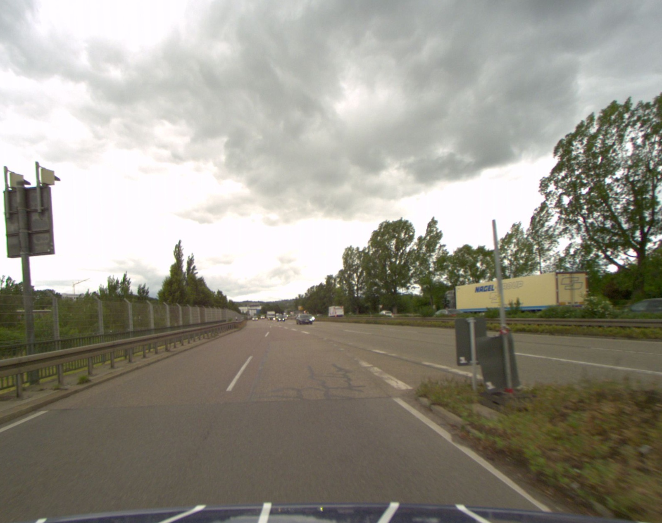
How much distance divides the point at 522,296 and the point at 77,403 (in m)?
36.5

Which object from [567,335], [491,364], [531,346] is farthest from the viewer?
[567,335]

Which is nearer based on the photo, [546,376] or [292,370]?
[546,376]

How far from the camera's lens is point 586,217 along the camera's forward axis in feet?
156

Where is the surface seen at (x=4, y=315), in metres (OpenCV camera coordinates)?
(-7.05, 1.10, 6.98)

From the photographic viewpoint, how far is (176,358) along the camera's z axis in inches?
536

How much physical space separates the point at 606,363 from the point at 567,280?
2286cm

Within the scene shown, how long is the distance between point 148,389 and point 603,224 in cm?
4890

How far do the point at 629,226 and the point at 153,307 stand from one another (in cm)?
4885

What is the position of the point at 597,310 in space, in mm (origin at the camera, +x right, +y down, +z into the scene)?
(11504, 2389, 18819)

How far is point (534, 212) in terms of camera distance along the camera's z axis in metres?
56.8

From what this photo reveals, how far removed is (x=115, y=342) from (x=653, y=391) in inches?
541

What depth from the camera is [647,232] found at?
45.8m

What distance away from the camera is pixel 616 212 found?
43.0m

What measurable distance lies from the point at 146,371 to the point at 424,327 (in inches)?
1025

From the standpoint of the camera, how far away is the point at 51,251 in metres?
8.42

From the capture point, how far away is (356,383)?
8.80 metres

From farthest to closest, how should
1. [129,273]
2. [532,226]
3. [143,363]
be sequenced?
1. [129,273]
2. [532,226]
3. [143,363]

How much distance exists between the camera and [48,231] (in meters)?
8.43

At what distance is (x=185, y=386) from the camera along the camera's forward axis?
26.5 feet

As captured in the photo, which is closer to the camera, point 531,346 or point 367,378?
point 367,378

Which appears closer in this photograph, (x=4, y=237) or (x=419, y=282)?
(x=4, y=237)

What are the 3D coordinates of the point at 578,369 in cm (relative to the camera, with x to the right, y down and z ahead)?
(602, 279, 1028)
